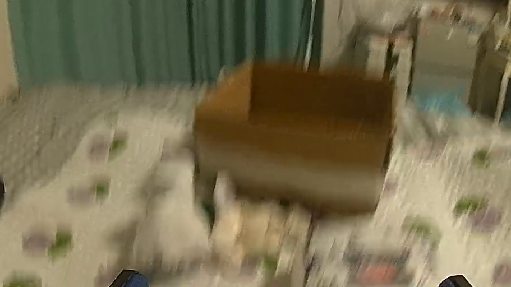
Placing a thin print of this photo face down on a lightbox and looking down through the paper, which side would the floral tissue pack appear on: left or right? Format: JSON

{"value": "left"}

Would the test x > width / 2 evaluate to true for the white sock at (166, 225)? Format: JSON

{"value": "no"}

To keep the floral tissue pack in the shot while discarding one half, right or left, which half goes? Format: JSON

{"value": "left"}

